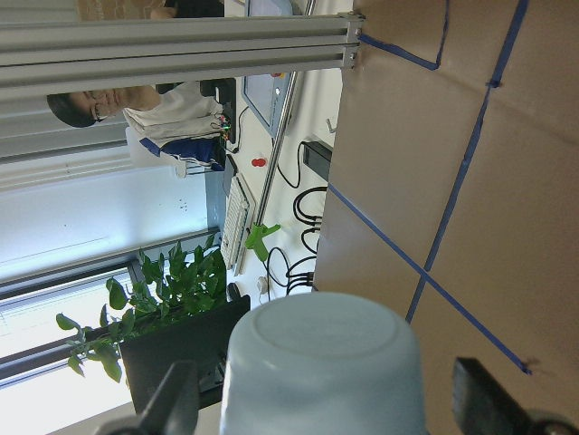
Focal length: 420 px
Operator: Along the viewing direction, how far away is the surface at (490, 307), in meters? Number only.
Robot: 0.468
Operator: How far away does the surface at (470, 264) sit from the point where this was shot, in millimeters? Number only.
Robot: 480
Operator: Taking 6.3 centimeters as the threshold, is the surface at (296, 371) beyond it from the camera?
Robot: yes
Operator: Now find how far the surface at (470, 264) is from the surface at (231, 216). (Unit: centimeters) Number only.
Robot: 96.4
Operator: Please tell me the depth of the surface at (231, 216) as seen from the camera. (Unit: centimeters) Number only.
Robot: 135.5
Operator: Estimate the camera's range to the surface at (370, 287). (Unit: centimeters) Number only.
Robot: 67.1
